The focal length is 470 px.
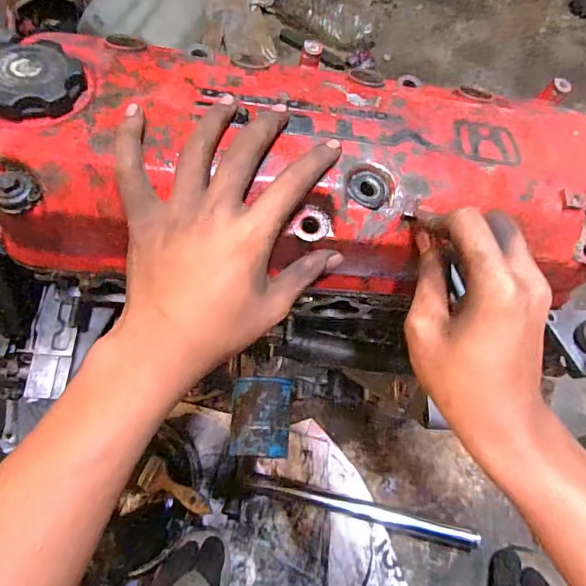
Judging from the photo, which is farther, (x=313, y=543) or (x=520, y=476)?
(x=313, y=543)

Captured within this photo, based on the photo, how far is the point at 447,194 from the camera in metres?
0.304

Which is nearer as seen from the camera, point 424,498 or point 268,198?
point 268,198

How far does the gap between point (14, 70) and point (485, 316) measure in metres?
0.307

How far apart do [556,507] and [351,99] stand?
0.278 m

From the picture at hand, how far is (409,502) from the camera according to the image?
728 mm

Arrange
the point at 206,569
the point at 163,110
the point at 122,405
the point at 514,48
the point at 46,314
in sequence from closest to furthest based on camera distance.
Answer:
the point at 122,405 → the point at 163,110 → the point at 46,314 → the point at 206,569 → the point at 514,48

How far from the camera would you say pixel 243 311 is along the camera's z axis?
0.265m

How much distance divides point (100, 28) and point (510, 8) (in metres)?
0.991

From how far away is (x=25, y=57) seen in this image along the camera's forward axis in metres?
0.280

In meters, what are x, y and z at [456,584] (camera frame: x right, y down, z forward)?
(0.228, 0.405, 0.689)

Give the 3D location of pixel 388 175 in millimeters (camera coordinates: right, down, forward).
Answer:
(63, -77, 302)

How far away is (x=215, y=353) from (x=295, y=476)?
1.729 ft

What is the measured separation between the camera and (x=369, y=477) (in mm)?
742

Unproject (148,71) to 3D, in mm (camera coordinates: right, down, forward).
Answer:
(-99, -152, 309)

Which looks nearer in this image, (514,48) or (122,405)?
(122,405)

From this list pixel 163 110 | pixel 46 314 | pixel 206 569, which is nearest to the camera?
pixel 163 110

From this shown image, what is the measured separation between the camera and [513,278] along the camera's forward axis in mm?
239

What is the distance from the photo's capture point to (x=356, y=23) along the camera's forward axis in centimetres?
111.5

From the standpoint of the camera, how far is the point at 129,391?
0.820ft

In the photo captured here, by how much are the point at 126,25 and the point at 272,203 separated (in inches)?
31.68

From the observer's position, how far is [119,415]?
0.804ft

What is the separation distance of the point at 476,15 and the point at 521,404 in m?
1.221
